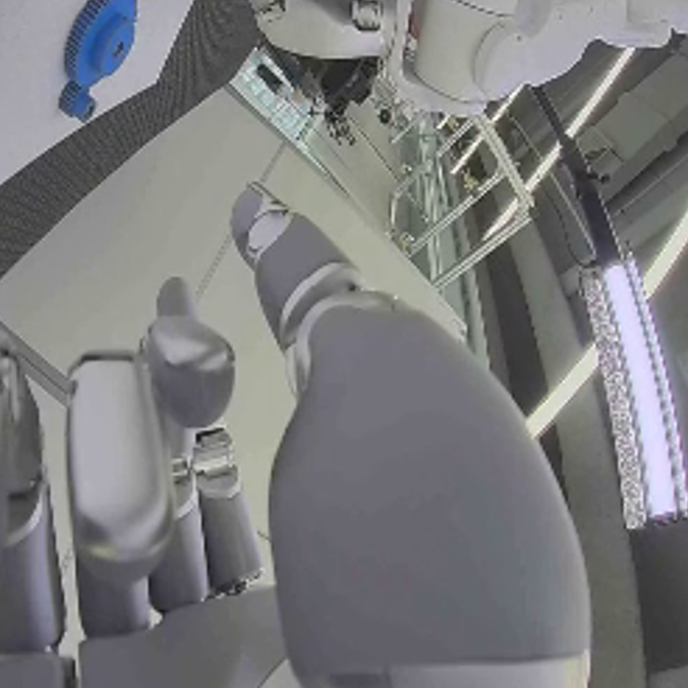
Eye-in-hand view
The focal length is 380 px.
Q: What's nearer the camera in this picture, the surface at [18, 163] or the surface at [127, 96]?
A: surface at [18, 163]
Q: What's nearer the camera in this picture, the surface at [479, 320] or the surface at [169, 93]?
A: surface at [169, 93]
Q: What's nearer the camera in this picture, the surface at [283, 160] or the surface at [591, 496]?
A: surface at [283, 160]
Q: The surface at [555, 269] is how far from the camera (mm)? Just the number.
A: 2420
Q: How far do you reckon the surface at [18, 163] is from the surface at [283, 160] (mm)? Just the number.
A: 970
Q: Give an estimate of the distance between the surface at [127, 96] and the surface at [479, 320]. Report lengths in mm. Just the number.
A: 2441
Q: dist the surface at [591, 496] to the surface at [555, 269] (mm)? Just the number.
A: 1233
